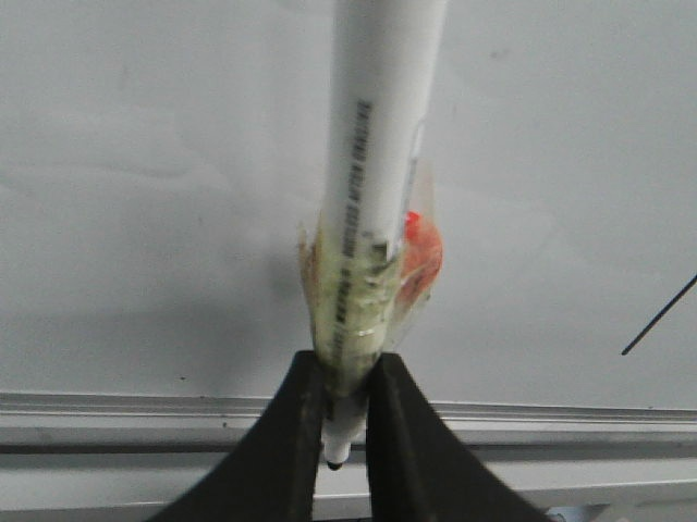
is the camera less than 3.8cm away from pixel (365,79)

No

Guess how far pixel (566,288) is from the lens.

About 16.8cm

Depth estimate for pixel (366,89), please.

About 9.1cm

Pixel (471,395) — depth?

About 19.6cm

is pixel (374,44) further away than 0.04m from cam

Yes

